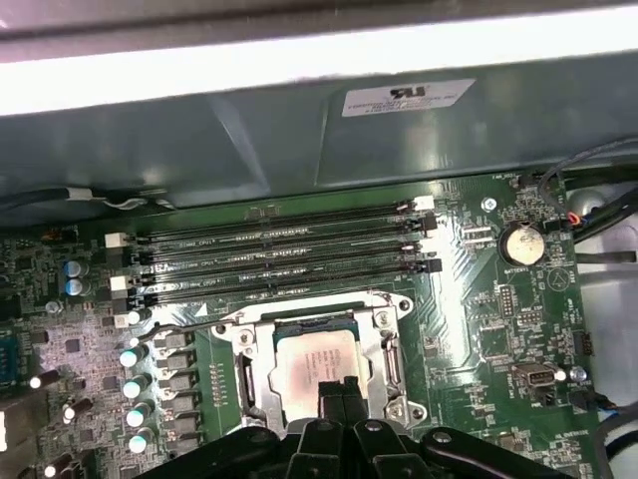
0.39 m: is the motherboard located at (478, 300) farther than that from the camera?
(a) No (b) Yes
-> a
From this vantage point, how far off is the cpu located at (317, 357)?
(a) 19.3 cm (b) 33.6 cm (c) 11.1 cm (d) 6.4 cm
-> a
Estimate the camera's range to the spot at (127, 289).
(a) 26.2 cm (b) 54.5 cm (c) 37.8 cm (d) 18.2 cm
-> d
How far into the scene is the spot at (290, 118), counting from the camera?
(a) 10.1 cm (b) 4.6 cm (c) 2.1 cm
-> a
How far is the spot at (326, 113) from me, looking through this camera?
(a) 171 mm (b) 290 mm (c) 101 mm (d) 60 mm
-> c
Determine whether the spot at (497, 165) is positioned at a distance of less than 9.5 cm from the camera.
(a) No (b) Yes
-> a
